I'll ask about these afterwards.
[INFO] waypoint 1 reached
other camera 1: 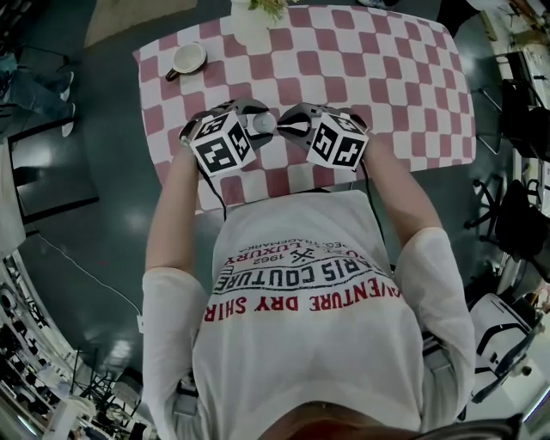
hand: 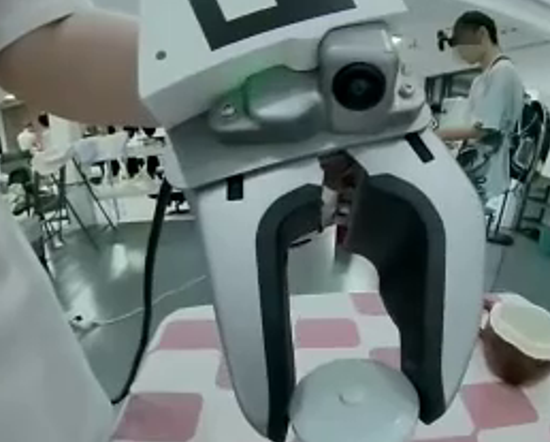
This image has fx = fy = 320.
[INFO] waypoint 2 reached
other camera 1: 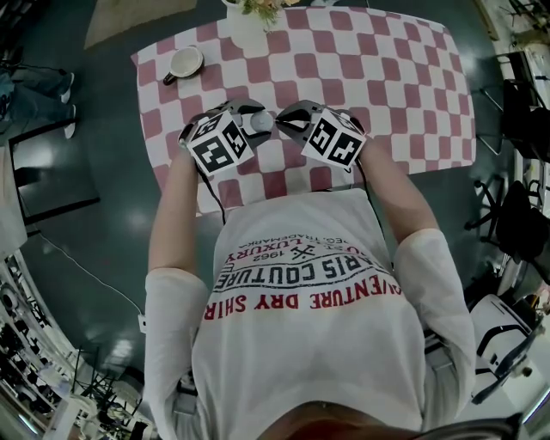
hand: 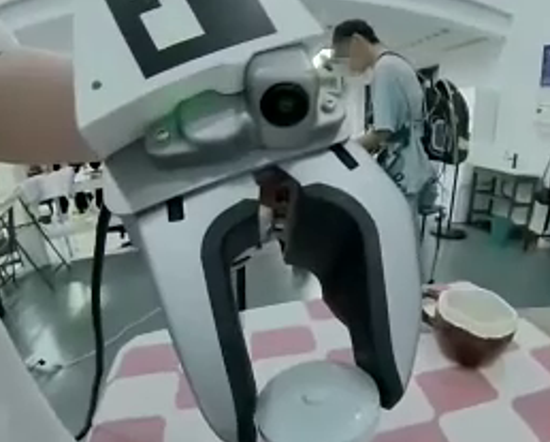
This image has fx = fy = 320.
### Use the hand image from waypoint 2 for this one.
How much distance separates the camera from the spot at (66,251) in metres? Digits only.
3.23

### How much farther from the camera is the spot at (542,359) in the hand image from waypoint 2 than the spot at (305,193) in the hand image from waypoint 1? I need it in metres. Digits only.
0.16

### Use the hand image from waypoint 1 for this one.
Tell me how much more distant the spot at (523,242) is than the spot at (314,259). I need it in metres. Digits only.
0.43

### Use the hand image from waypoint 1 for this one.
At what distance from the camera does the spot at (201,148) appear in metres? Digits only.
0.14

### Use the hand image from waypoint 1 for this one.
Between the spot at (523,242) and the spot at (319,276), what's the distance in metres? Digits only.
2.35

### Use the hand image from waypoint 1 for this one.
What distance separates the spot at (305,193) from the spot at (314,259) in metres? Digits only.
2.23

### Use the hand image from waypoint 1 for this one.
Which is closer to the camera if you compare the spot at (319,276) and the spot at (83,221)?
spot at (319,276)

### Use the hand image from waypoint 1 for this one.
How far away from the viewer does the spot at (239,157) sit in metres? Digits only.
0.14

